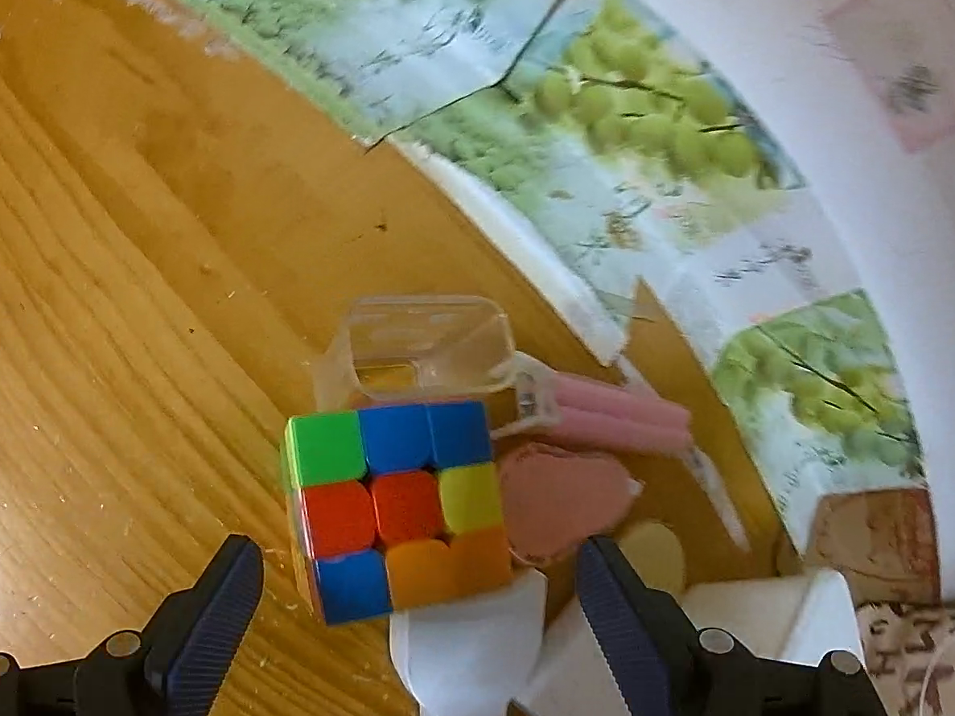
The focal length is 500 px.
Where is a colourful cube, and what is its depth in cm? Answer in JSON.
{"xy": [397, 504], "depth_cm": 12.5}
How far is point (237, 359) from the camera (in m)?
0.17
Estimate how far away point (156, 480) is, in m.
0.15
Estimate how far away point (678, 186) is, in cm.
22.3
